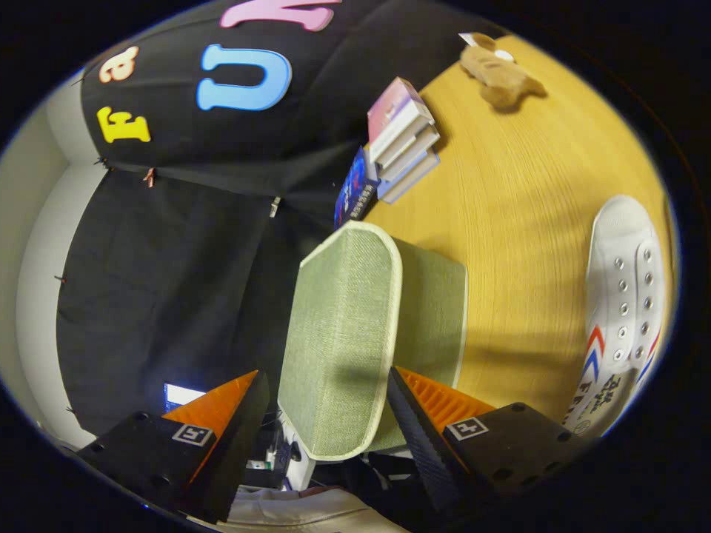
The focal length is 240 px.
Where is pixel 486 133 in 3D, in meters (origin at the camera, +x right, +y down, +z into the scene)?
(0.221, -0.249, 0.297)

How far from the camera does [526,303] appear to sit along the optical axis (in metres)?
0.216

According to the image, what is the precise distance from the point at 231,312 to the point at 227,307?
1.24 inches

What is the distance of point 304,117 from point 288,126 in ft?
0.276

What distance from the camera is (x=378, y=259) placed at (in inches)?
9.41

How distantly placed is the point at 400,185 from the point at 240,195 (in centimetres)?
94.5

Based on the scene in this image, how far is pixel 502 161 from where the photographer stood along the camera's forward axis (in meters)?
0.271

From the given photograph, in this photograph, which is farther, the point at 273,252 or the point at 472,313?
the point at 273,252

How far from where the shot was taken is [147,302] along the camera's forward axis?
2.658 feet

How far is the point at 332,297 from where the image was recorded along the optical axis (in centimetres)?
23.0

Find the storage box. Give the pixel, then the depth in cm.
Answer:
(437, 311), 28.1 cm

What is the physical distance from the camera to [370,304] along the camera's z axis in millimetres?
223

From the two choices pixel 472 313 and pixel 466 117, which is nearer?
pixel 472 313

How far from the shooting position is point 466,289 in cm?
30.7

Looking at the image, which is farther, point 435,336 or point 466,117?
point 466,117

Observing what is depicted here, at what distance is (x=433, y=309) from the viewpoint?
27.9cm

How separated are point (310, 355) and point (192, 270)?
980 mm

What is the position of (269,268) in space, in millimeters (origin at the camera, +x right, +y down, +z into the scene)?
(-392, 8, 1060)
